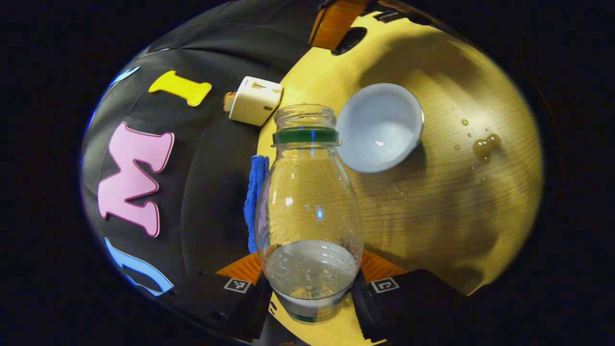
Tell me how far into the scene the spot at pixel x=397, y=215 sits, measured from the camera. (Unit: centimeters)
12 cm
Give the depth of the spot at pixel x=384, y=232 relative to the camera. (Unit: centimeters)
13 cm
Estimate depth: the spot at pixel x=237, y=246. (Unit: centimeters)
41 cm
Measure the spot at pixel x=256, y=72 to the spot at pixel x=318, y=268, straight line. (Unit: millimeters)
794 mm
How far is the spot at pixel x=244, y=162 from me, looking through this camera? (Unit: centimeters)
52 cm
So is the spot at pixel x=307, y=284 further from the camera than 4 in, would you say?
no
